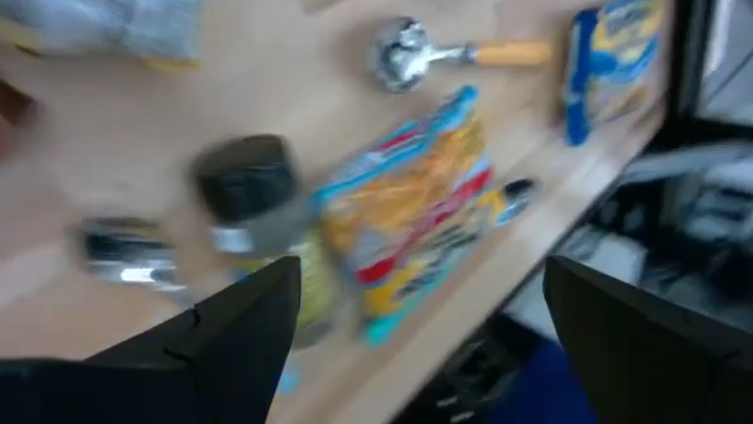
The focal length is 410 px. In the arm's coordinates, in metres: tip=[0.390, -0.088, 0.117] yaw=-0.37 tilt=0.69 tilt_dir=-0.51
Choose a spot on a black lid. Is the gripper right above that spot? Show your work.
Black lid: at (246, 179)
Going straight down, the gripper lands at: (276, 175)
Offset right in the image ≈ -0.013 m
Offset up in the image ≈ 0.000 m
Image right, in the arm's axes = (cos(yaw), sin(yaw)) = (cos(-0.37), sin(-0.37)) = (0.932, -0.362)
Image up, in the arm's axes = (-sin(yaw), cos(yaw)) = (0.362, 0.932)
Move = offset right × image right + offset up × image up = -0.013 × (0.932, -0.362) + 0.000 × (0.362, 0.932) = (-0.012, 0.005) m
Target = tip + move = (0.390, -0.088) + (-0.012, 0.005) = (0.378, -0.083) m
Distance to move = √((-0.012)² + 0.005²) = 0.013 m
Lined up (within 0.02 m)? 0.013 < 0.02, so yes
